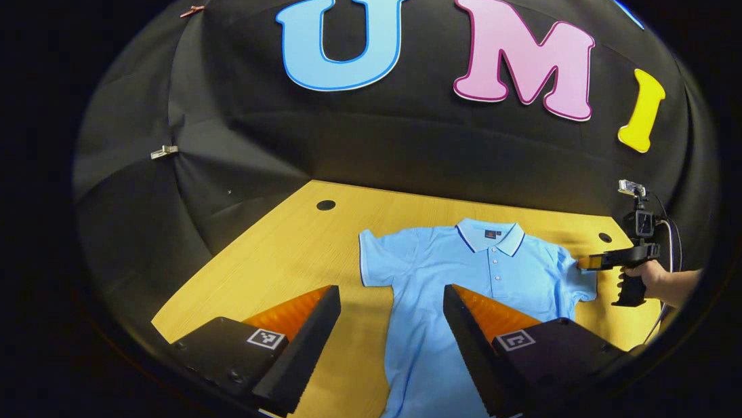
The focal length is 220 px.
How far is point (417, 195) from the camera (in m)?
0.618
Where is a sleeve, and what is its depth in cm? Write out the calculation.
Position in the image: (387, 252)
Endpoints: (359, 257), (414, 257)
Apparent span = 414 - 359 = 55 px
Actual span ≈ 10.7 cm
Depth = focal length × actual span / apparent span = 220 × 10.7 / 55 = 42.8 cm
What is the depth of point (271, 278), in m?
0.320
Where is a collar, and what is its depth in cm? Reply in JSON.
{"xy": [507, 245], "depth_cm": 44.1}
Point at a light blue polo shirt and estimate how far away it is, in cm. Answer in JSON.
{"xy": [480, 256], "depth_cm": 42.5}
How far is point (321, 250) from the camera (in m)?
0.404
